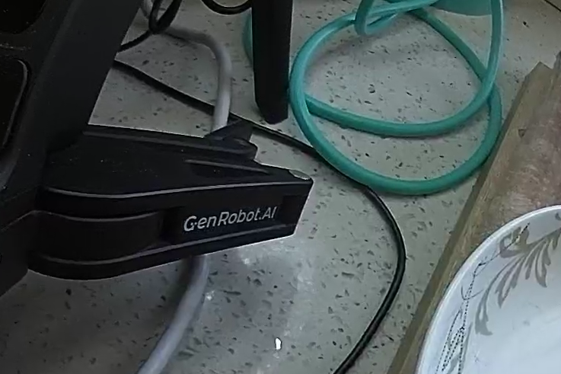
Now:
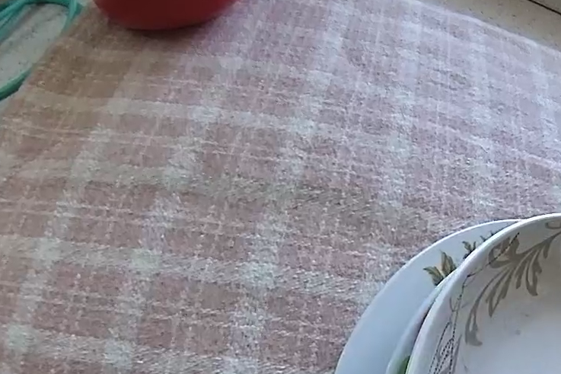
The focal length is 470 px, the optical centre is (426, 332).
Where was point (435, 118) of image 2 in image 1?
out of view
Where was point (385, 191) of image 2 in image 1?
out of view
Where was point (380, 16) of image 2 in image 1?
out of view
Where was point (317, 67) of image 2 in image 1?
out of view
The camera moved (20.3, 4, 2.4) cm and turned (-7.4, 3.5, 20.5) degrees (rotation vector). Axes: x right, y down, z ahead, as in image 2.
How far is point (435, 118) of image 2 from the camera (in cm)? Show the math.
In image 1: out of view, so can't triangulate
Depth by eye ~ 23.4 cm
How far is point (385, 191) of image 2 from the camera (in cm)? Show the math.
In image 1: out of view, so can't triangulate
Depth by eye ~ 20.6 cm
